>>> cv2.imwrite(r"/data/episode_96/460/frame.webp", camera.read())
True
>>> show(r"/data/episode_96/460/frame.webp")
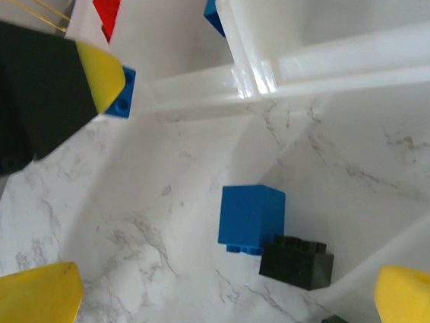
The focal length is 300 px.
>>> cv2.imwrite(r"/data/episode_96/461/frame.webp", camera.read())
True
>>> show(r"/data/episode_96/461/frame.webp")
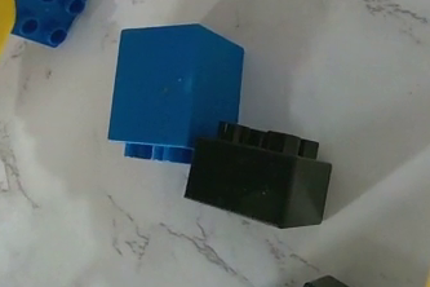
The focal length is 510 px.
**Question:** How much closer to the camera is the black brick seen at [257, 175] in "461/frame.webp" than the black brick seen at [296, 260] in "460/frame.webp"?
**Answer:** 0.9 in

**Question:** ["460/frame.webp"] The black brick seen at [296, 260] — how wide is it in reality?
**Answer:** approx. 1.0 in

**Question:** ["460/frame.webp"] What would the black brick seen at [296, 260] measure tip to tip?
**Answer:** approx. 1.6 in

